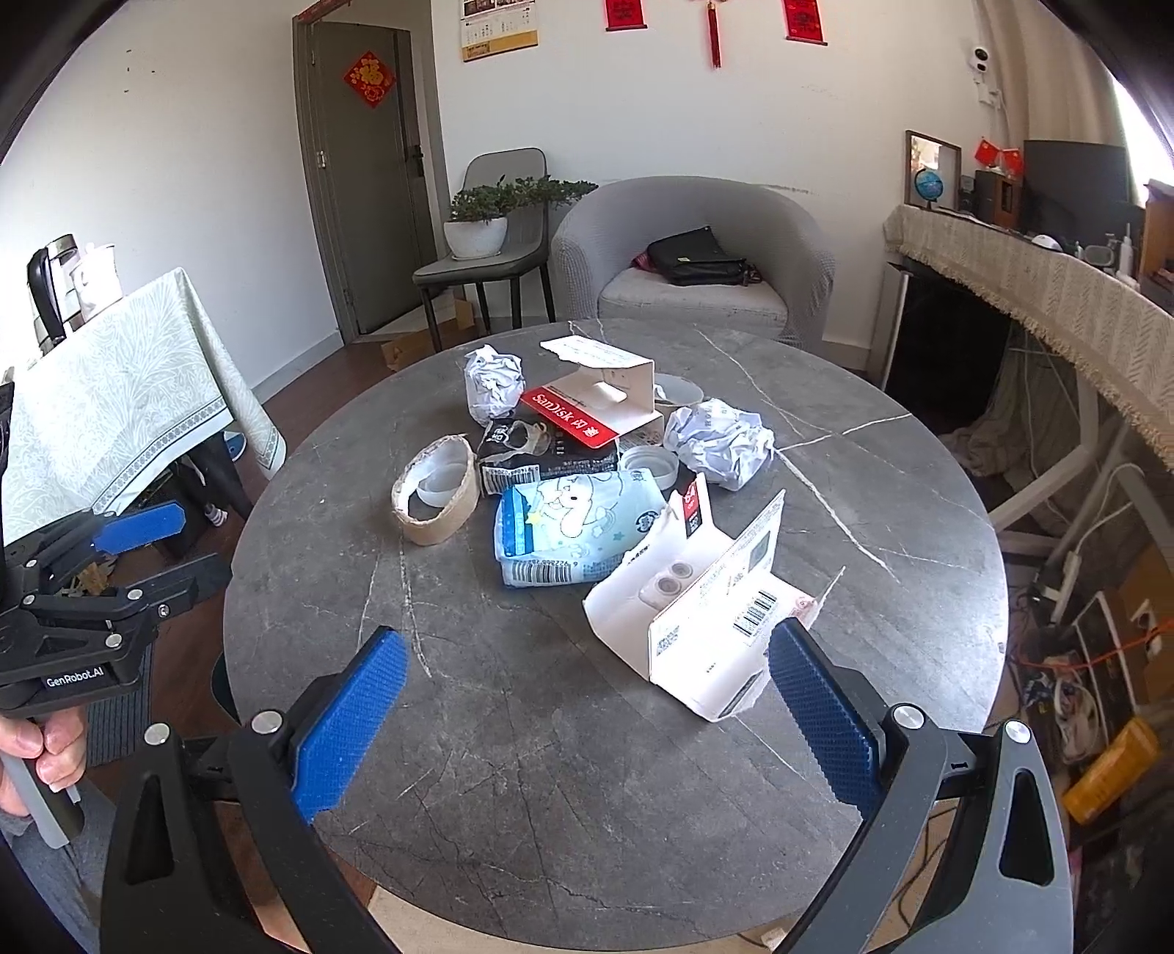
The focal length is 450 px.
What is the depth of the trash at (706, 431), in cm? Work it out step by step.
Real span ≈ 5.3 cm
Edge pixels: (673, 413), (762, 463)
Apparent span = √((762 - 673)² + (463 - 413)²) = 102 px
Depth = focal length × real span / apparent span = 450 × 5.3 / 102 = 23.4 cm
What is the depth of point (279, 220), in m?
1.518
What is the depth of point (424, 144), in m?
2.073
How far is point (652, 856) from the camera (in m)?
0.104
